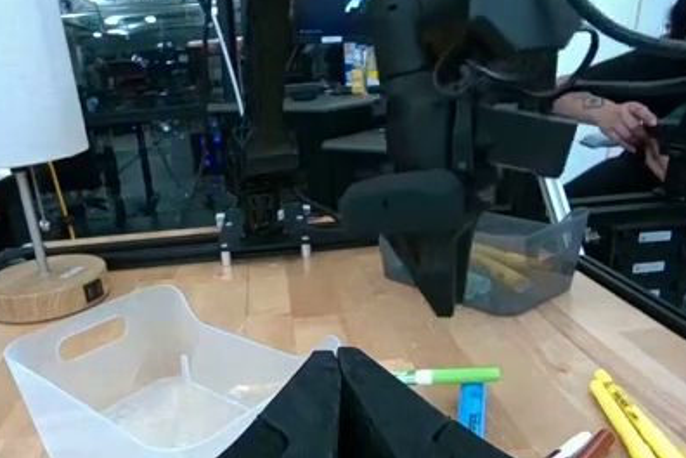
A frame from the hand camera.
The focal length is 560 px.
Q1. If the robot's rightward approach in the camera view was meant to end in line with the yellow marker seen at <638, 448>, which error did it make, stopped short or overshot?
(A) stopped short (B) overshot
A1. A

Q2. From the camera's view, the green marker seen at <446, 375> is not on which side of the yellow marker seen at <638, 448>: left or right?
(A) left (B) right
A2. B

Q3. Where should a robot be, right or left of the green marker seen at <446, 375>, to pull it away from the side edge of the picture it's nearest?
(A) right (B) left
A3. B

